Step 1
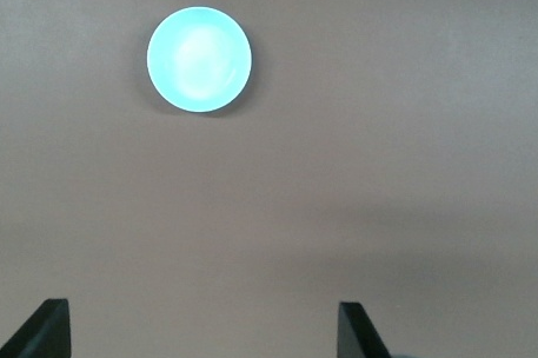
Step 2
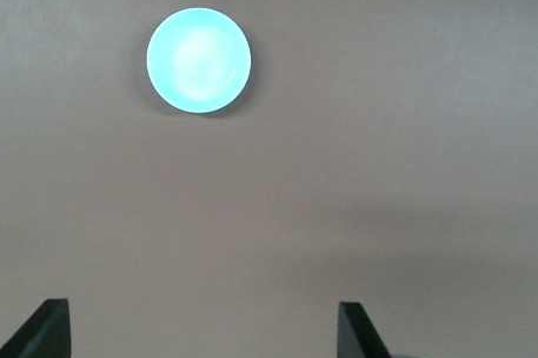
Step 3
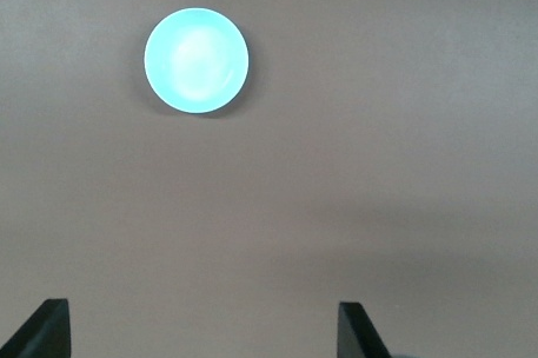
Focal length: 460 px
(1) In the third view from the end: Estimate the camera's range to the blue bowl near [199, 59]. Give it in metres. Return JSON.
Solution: {"answer_m": 0.56}
